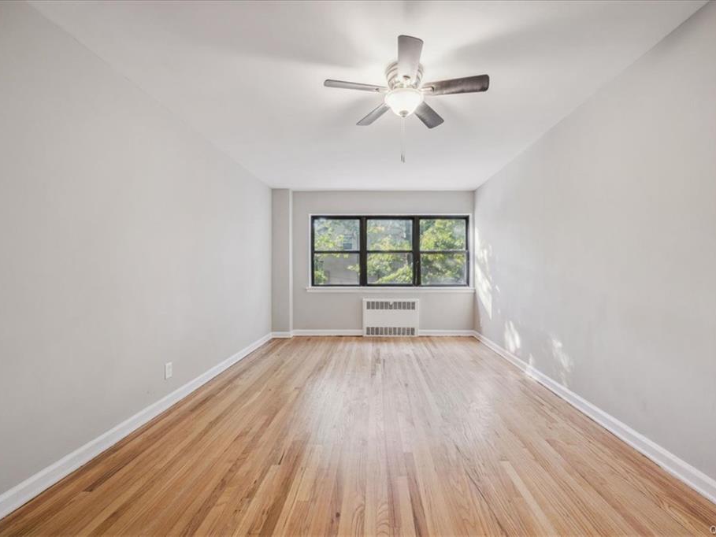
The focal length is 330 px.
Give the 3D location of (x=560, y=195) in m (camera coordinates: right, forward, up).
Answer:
(1.85, 2.93, 0.66)

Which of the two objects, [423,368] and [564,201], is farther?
[423,368]

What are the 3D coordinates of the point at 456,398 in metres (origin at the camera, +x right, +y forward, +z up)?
(0.87, 2.87, -1.15)

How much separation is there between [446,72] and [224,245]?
9.54ft

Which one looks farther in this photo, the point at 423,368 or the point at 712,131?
the point at 423,368

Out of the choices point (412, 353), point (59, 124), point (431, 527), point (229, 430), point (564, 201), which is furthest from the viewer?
point (412, 353)

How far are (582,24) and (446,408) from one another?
270cm

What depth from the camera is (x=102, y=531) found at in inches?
57.4

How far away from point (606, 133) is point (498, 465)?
238cm

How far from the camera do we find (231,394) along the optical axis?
3.04 m

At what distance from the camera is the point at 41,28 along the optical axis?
178 centimetres

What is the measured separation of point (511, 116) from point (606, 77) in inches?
28.0

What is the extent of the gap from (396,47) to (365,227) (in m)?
3.80

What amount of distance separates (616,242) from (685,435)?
121 centimetres

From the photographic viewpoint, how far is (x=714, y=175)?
1.59 metres

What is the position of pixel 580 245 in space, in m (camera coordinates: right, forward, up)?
(1.83, 2.65, 0.19)

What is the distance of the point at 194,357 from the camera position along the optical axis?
3196mm

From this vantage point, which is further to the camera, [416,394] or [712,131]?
[416,394]

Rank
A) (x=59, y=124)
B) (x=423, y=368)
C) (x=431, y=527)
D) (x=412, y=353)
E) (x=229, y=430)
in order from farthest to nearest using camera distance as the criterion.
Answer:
(x=412, y=353) > (x=423, y=368) > (x=229, y=430) > (x=59, y=124) > (x=431, y=527)

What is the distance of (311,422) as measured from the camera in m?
2.45

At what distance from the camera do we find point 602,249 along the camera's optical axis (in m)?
2.38

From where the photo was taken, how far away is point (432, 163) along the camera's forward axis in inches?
163

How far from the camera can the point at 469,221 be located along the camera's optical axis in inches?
222
